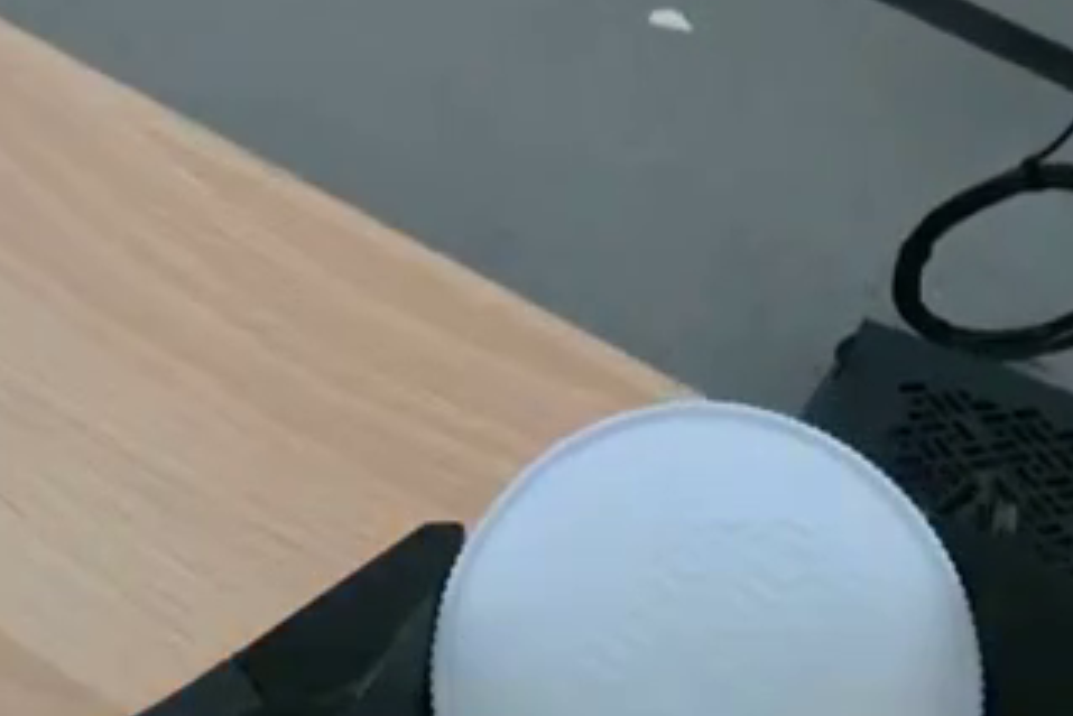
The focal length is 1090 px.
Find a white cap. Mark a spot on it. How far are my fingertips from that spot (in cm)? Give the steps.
Where the fingertips would meet: at (682, 561), depth ≈ 10.9 cm
White cap: at (711, 667), depth ≈ 8.5 cm
Forward = object depth - fingertip depth = 8.5 - 10.9 = -2.4 cm
Right of the fingertips ≈ 0.0 cm
Down from the fingertips ≈ 0.4 cm
Distance = √(forward² + right² + down²) = √((-2.4)² + 0.0² + 0.4²) = 2.4 cm
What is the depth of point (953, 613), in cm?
8.9
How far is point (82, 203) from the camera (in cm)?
18.7
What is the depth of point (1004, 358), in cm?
130.1
